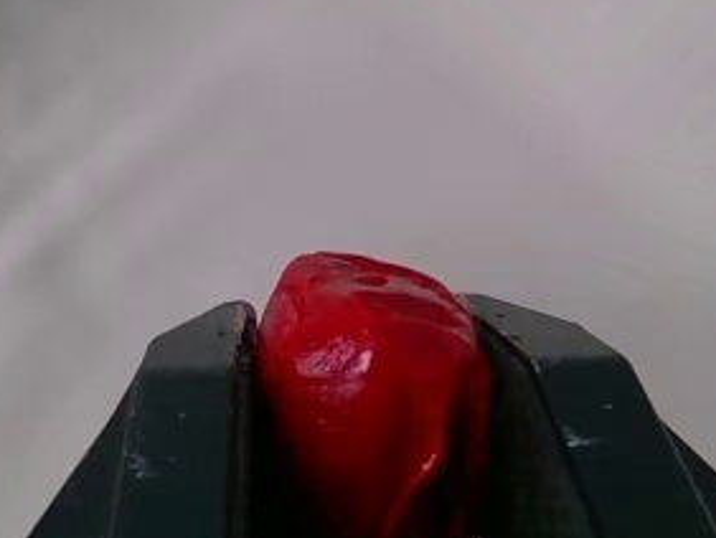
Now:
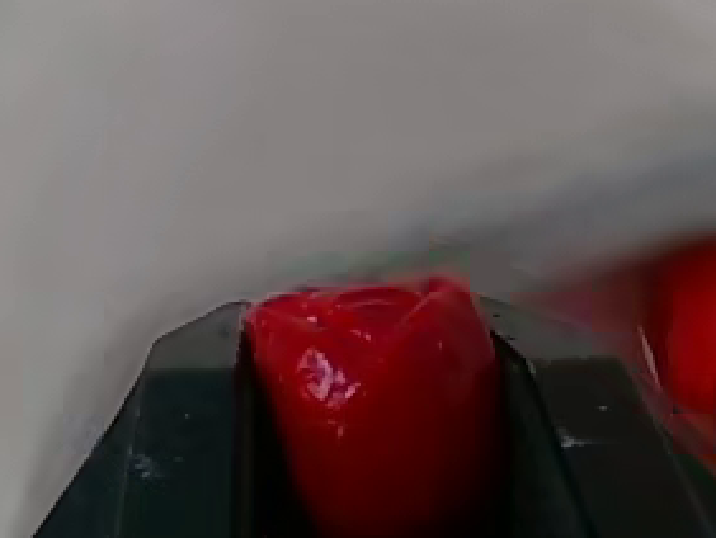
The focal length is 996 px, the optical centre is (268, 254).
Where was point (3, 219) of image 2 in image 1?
hidden
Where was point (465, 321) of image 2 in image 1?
on the gripper
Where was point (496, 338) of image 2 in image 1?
on the gripper
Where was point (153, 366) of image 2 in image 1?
on the gripper
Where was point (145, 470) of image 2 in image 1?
on the gripper
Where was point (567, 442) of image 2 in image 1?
on the gripper
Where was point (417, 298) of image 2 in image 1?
on the gripper
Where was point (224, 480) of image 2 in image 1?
on the gripper
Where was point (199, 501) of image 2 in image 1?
on the gripper
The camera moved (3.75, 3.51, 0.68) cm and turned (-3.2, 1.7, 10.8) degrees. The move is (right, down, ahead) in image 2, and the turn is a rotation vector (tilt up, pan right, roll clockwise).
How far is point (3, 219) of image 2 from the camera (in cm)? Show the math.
Same point in image 1: hidden, so can't triangulate
Depth ~ 19.7 cm
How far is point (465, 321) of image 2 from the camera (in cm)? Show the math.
Same point in image 1: it moves with the camera, so can't triangulate
Depth ~ 7.6 cm
